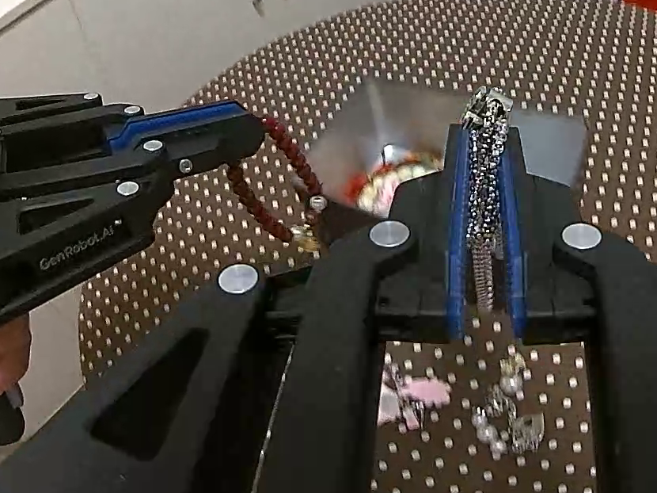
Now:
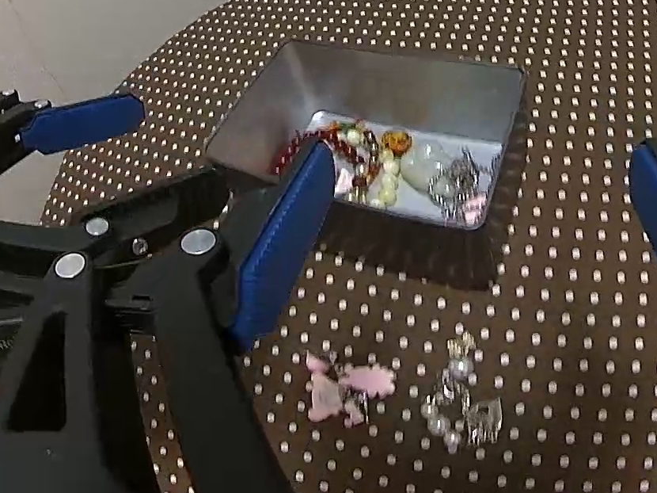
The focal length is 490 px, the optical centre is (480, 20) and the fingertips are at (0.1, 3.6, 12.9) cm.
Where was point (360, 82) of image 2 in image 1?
[432, 122]
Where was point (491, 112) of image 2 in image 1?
[552, 158]
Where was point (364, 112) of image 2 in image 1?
[433, 150]
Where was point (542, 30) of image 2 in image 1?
[599, 83]
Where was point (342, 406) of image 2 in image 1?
[400, 413]
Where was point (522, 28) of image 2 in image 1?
[580, 80]
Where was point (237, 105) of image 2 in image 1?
[320, 134]
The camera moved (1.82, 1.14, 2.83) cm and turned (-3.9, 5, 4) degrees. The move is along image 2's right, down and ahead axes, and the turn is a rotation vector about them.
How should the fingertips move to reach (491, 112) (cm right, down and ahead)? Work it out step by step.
Same point in image 1: (552, 158)
Lens distortion: too large to triangulate
Estimated depth ≈ 26.2 cm
Right of the camera = (x − centre x) × depth ÷ focal length = (491 − 480) × 26.2 ÷ 490 = 0.6 cm
Down from the camera = (y − centre y) × depth ÷ focal length = (112 − 20) × 26.2 ÷ 490 = 4.9 cm
From the fingertips = (right, down, depth) − fingertips = (0.6, 4.9, 26.2) − (0.1, 3.6, 12.9) = (0.5, 1.3, 13.3) cm
If I closed now, would that point be between the fingertips? no
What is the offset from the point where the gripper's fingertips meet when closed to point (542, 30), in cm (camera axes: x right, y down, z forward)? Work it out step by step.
Same point in image 1: (599, 83)
Lens distortion: too large to triangulate
Estimated depth ≈ 36.4 cm
Right of the camera = (x − centre x) × depth ÷ focal length = (542 − 480) × 36.4 ÷ 490 = 4.6 cm
Down from the camera = (y − centre y) × depth ÷ focal length = (30 − 20) × 36.4 ÷ 490 = 0.7 cm
From the fingertips = (right, down, depth) − fingertips = (4.6, 0.7, 36.4) − (0.1, 3.6, 12.9) = (4.5, -2.9, 23.5) cm
If I closed now, would that point be between the fingertips? no
